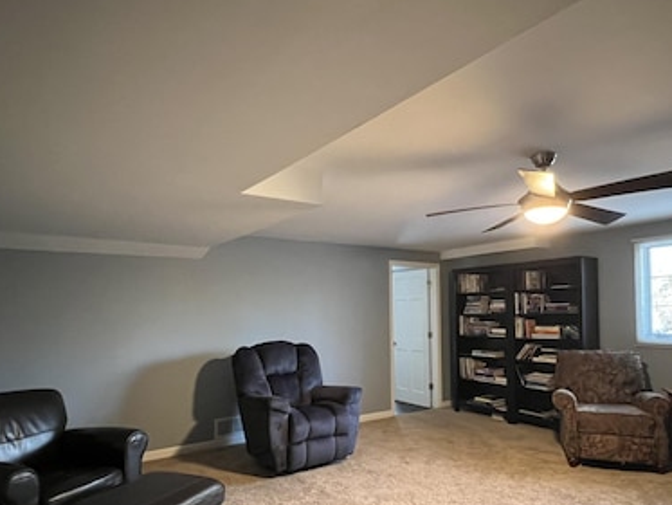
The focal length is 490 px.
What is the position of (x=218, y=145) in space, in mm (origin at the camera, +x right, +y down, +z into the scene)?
(-469, -422, 2072)

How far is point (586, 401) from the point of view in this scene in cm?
445

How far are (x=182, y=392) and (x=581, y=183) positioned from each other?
3.86 m

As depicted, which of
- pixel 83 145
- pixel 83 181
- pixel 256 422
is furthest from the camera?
pixel 256 422

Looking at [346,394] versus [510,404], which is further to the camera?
[510,404]

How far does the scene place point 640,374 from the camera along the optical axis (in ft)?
14.4

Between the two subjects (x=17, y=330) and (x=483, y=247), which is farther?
(x=483, y=247)

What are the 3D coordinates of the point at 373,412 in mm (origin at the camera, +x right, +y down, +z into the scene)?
(475, 1983, 5918)

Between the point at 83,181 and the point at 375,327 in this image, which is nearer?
the point at 83,181

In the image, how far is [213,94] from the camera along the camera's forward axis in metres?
1.61

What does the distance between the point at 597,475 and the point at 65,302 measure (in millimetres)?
4626

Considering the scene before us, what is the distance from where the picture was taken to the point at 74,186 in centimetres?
269

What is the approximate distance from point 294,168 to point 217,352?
8.46ft

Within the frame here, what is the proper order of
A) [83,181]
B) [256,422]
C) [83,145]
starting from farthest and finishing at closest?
1. [256,422]
2. [83,181]
3. [83,145]

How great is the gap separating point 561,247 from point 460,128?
375cm

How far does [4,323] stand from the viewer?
3979 millimetres

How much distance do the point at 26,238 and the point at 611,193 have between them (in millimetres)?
4227

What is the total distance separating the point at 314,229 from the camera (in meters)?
5.04

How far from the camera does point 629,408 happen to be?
4068 millimetres

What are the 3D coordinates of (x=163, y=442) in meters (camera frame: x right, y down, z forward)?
(-1.61, 1.79, 4.51)

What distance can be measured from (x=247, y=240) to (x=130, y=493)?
313 centimetres

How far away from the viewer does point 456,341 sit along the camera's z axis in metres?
6.43

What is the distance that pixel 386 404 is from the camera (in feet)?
19.8
